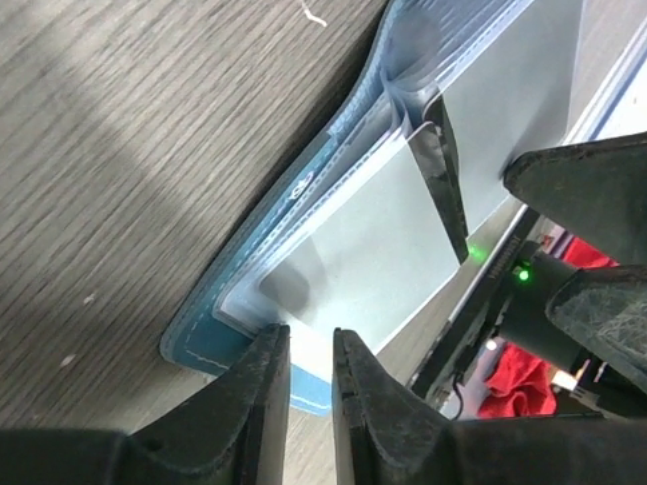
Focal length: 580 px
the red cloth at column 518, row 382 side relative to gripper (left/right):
Right
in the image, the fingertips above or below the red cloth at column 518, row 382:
Above
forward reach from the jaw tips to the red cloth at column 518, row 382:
147 mm
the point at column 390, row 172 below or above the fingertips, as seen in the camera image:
Above
